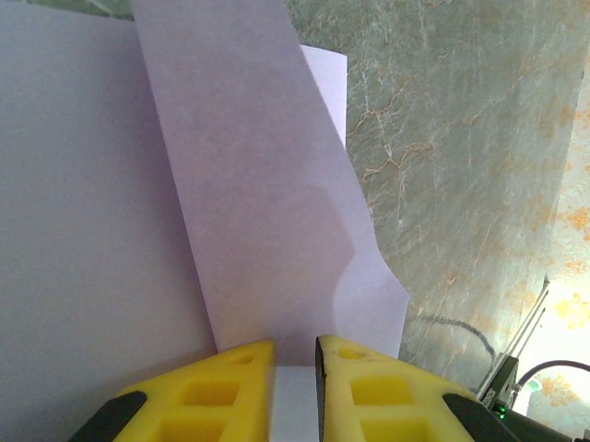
Question: How far is the paper near (293, 271) from the end of the gripper fingers (inches)? Leave out the unit.
Answer: 0.9

